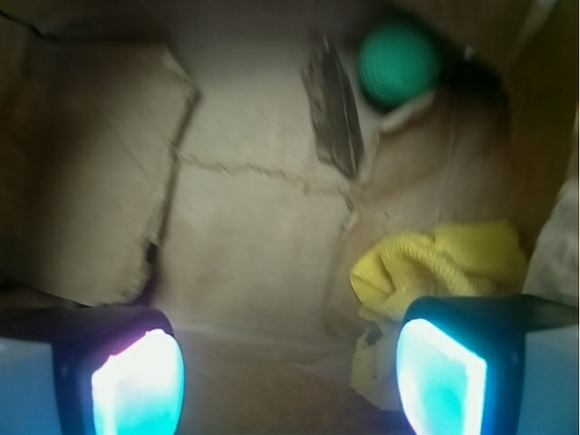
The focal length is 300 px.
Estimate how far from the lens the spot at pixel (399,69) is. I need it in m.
0.145 m
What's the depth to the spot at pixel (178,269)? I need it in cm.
18.3 cm
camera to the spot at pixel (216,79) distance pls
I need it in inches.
7.0 in
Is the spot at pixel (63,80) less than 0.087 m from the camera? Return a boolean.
false
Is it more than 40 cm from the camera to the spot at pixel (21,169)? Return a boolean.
false
